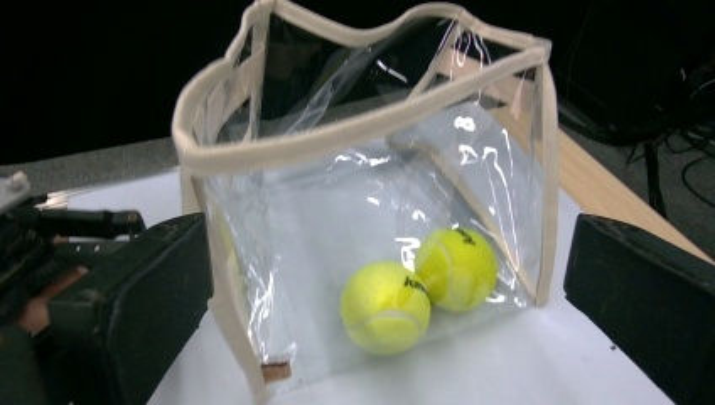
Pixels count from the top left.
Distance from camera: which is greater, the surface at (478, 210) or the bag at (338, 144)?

surface at (478, 210)

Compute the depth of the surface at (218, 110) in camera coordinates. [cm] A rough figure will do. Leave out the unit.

23

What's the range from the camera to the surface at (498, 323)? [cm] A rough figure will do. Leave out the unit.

31

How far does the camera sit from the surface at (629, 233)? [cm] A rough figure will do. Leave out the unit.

8

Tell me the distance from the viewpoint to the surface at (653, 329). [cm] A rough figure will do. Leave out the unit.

7

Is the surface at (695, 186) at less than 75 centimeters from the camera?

No.

